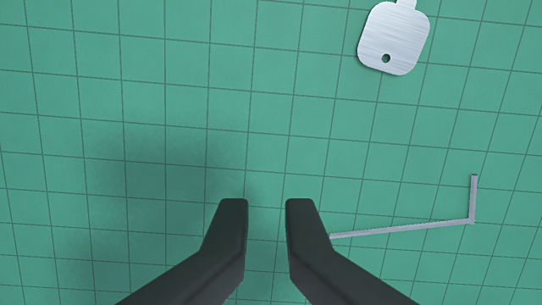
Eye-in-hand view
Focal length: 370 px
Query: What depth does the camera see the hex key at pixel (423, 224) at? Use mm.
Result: Around 193 mm
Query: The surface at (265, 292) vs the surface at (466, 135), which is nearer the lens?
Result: The surface at (466, 135)
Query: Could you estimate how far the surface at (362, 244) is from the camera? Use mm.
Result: Around 199 mm
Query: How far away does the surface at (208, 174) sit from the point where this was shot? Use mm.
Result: Around 185 mm
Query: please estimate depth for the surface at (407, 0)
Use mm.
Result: Around 157 mm
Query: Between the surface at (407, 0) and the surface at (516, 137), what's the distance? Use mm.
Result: Around 88 mm
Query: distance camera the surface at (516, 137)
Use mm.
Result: Around 181 mm
